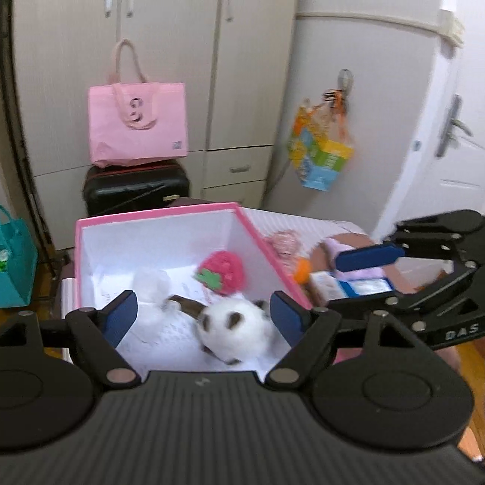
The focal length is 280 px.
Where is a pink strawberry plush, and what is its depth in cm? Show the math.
Pixel: (222, 272)
Edges: (207, 257), (241, 291)
Apparent size = √((241 − 207)² + (291 − 257)²) = 48 px
Physical size ≈ 6.4 cm
Depth = focal length × physical size ÷ apparent size = 280 × 6.4 ÷ 48 = 37.3 cm
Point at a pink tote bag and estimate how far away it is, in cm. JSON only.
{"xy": [138, 123], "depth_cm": 81.7}
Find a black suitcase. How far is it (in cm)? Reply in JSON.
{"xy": [138, 187], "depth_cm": 85.1}
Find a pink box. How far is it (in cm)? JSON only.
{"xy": [157, 215], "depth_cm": 33.5}
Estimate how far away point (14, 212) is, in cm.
103.5
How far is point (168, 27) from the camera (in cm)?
74.1
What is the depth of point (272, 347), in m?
0.299
